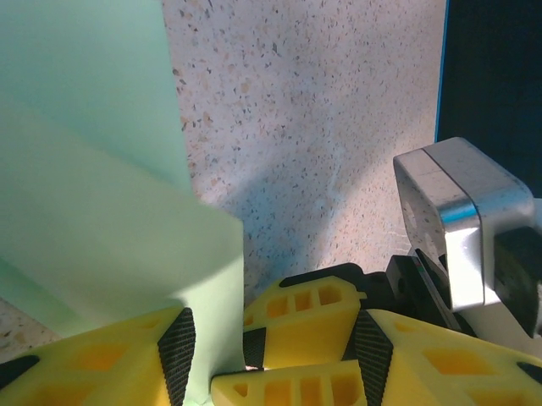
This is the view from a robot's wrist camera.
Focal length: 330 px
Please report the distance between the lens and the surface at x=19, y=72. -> 7.1 centimeters
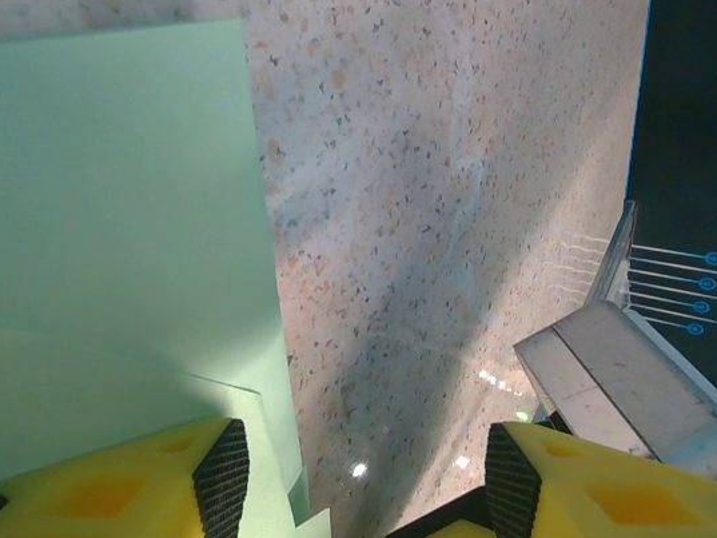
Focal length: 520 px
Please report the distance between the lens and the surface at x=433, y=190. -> 15.9 centimeters
